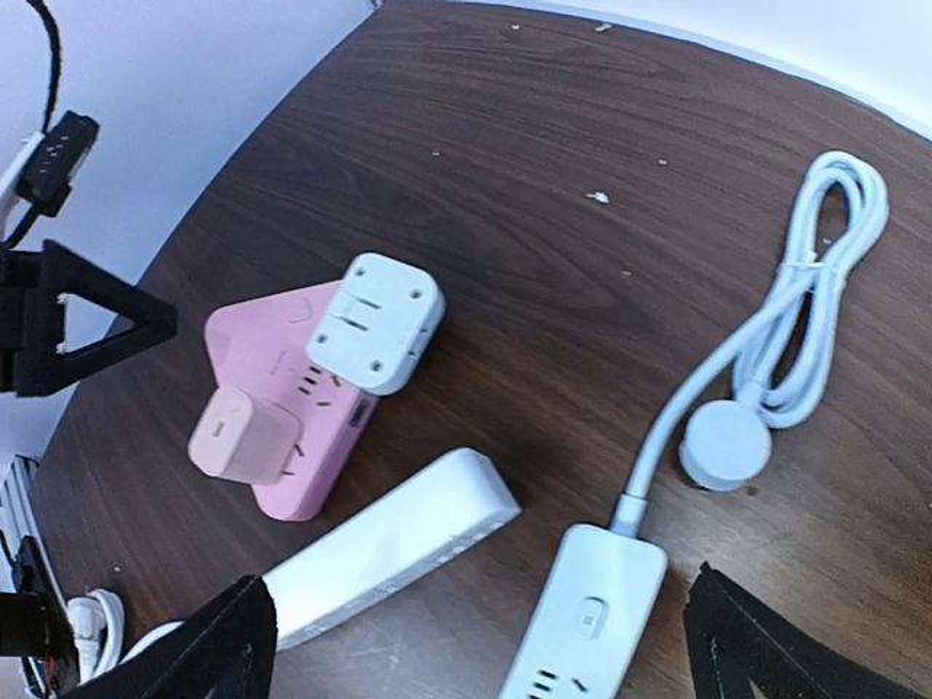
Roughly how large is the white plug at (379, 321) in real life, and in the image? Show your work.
Actual span ≈ 6.5 cm
Edges: (348, 381), (409, 265)
Apparent span = √((409 − 348)² + (381 − 265)²) = 131 px
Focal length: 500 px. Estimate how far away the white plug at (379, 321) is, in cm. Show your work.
Depth = focal length × actual span ÷ apparent span = 500 × 6.5 ÷ 131 = 24.8 cm
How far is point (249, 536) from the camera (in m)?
0.272
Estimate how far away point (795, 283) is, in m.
0.199
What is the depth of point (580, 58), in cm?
33.3
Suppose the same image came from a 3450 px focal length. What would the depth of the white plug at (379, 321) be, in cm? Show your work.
Depth = focal length × actual span ÷ apparent span = 3450 × 6.5 ÷ 131 = 171.2 cm
